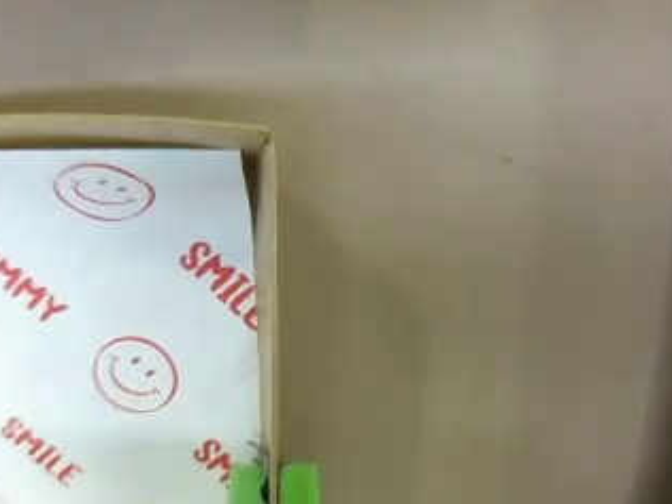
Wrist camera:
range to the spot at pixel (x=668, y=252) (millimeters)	153
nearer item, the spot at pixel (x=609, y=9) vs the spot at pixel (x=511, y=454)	spot at pixel (x=609, y=9)
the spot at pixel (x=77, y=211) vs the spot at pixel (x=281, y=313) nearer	spot at pixel (x=77, y=211)
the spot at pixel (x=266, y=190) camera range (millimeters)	134
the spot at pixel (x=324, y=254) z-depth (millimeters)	153
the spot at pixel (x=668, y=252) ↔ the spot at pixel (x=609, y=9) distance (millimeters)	51
